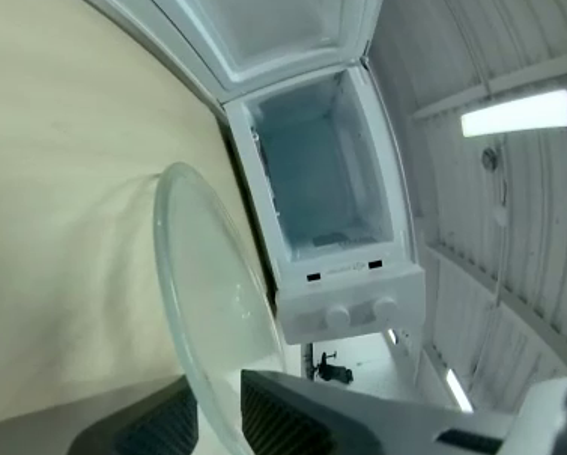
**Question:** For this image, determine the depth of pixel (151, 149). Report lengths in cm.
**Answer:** Around 15.0 cm.

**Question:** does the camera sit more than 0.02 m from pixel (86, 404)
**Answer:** yes

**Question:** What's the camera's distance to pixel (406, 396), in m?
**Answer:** Around 3.682 m.

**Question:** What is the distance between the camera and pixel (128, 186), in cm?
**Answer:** That's 11.6 cm.

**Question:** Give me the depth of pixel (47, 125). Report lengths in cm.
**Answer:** Approximately 6.5 cm.

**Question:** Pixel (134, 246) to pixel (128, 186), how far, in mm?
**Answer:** They're about 39 mm apart.

